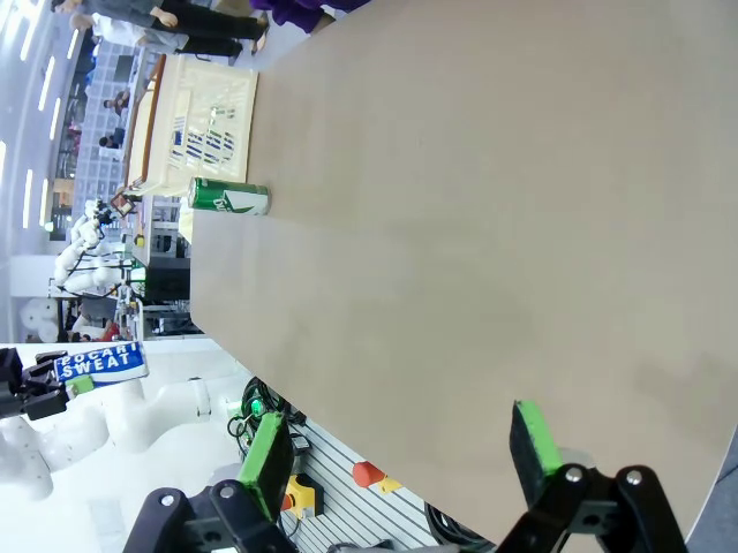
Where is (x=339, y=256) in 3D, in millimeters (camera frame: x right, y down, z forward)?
(-25, -40, 496)

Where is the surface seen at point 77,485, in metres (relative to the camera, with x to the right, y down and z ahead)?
(-0.964, 0.667, 1.090)

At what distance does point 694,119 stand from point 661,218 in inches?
2.65

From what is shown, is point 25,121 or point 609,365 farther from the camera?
point 25,121

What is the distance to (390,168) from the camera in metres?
0.42

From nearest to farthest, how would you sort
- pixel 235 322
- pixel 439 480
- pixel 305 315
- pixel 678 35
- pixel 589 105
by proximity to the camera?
pixel 678 35
pixel 589 105
pixel 439 480
pixel 305 315
pixel 235 322

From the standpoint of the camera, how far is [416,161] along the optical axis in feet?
1.27

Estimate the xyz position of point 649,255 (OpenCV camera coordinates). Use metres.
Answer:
(0.176, -0.021, 0.213)

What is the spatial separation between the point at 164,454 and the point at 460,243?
4.339 ft

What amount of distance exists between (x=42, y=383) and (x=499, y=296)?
54.8cm

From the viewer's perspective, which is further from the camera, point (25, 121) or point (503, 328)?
point (25, 121)

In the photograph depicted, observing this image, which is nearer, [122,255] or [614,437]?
[614,437]

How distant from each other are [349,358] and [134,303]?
2.28m

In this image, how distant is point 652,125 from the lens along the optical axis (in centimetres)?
20.3

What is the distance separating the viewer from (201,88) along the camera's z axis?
25.82 inches

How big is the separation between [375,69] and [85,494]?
151.3 cm

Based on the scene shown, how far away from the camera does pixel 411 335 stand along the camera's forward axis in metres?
0.40

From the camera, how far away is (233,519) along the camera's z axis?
83 mm

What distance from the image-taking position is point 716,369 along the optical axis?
17.3 centimetres

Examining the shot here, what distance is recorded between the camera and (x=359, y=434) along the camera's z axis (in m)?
0.46

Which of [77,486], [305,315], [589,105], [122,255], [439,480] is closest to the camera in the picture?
[589,105]

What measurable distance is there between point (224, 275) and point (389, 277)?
21.12 inches

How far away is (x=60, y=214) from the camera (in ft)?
11.66
